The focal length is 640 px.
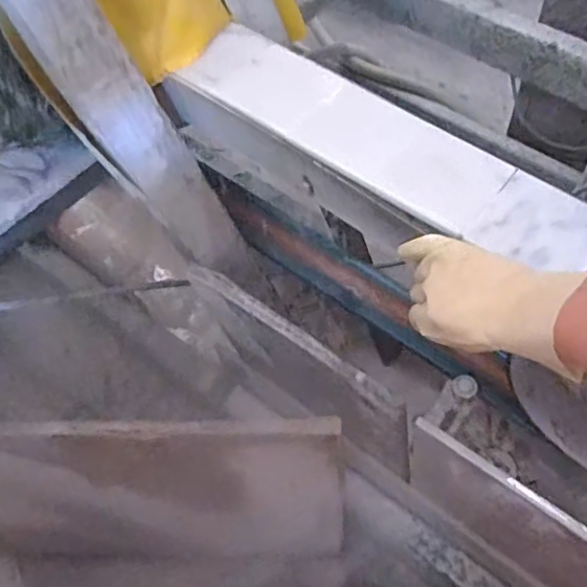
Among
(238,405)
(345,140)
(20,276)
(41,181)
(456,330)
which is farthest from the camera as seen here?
(20,276)

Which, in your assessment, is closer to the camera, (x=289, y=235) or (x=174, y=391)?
(x=289, y=235)

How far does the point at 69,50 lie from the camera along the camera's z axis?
0.573 m

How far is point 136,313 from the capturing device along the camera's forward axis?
1.261 m

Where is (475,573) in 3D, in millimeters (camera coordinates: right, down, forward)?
(264, 402, 948)

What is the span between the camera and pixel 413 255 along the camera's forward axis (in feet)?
1.847

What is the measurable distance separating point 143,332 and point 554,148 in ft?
3.252

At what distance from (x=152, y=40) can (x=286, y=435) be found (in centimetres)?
43.0

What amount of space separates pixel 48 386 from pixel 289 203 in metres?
0.795

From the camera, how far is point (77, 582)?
1.176 metres

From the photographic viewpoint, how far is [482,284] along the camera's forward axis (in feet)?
1.627

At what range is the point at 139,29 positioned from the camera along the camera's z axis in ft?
2.162

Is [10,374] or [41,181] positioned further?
[10,374]

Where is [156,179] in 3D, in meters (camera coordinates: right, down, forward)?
(-0.144, -0.122, 0.692)

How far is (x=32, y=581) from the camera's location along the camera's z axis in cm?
117.3

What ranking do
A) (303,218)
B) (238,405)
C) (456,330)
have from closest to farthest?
(456,330) < (303,218) < (238,405)

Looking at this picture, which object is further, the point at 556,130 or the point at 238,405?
the point at 556,130

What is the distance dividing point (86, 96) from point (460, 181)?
359 millimetres

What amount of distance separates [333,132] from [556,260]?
247 millimetres

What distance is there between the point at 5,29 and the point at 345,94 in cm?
31.3

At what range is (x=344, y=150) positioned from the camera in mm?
618

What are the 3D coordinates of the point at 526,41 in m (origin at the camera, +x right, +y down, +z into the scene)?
(0.429, -0.464, 1.114)

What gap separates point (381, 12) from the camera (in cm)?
128.8
